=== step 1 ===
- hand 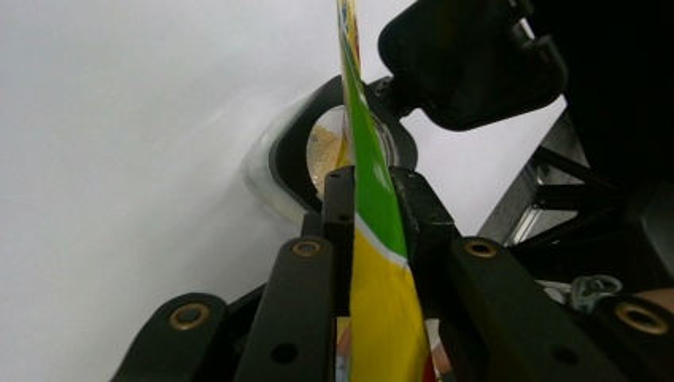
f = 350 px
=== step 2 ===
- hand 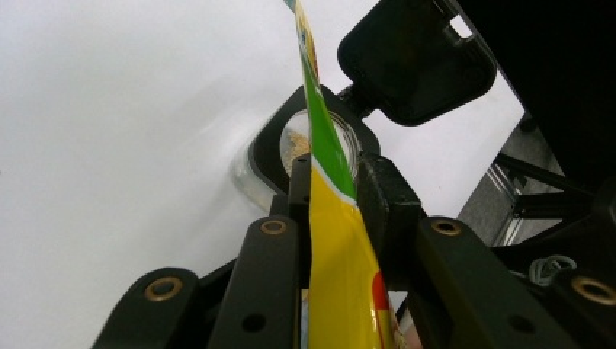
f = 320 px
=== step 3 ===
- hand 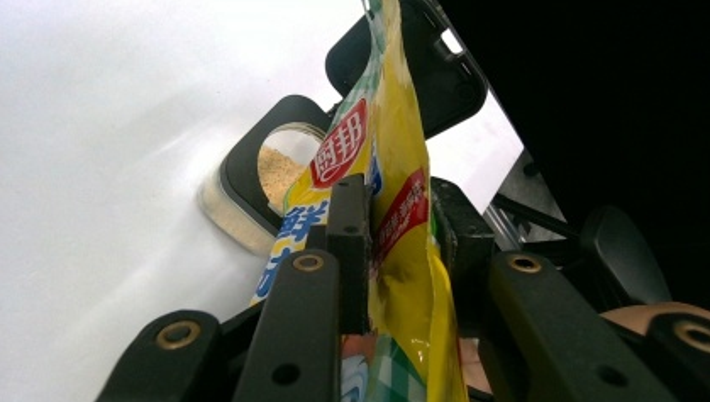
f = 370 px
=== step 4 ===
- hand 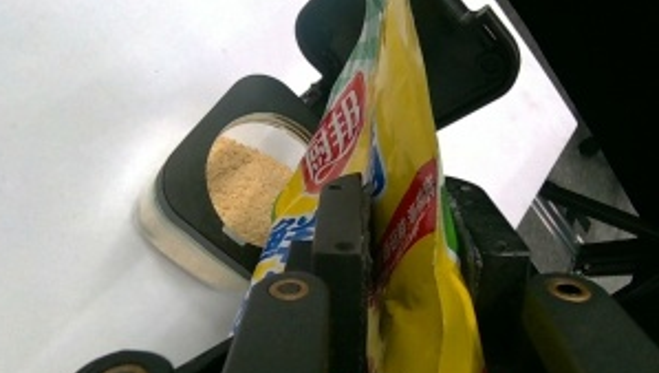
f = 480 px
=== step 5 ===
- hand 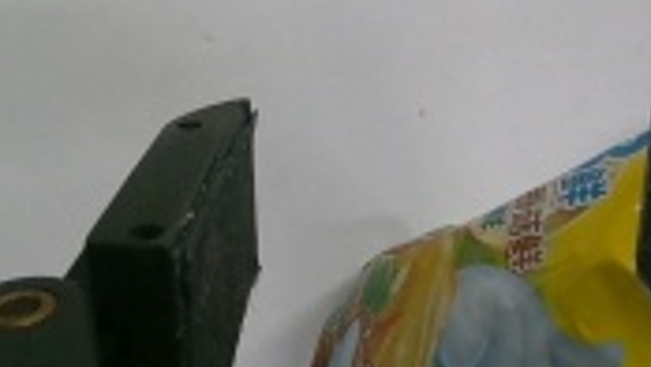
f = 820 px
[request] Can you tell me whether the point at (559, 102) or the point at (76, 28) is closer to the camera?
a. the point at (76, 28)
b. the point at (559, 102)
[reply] a
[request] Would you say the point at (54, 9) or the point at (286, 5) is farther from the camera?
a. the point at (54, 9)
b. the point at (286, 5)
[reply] b
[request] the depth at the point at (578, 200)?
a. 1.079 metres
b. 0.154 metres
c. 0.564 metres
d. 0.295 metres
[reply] b
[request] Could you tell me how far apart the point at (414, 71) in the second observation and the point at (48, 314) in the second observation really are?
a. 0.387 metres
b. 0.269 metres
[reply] b
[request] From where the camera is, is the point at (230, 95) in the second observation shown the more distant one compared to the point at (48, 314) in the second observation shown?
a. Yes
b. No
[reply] a
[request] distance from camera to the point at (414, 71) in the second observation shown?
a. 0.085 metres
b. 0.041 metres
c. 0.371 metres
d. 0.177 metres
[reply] d
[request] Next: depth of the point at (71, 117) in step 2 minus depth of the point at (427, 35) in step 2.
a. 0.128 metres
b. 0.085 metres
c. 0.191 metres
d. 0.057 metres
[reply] d
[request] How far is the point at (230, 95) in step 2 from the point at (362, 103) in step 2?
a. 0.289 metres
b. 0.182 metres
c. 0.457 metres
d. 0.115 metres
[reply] d
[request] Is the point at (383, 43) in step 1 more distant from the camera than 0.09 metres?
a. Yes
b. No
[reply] a
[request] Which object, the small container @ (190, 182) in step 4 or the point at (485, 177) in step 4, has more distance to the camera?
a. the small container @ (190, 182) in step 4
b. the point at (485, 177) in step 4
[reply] b
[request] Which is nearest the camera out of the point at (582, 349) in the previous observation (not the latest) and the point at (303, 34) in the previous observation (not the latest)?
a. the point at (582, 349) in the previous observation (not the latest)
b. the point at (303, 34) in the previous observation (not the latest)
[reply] a
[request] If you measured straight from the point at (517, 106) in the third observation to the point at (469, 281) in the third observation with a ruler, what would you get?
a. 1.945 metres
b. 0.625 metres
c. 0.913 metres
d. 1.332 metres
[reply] d
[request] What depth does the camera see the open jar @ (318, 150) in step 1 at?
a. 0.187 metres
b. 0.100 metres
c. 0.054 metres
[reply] a
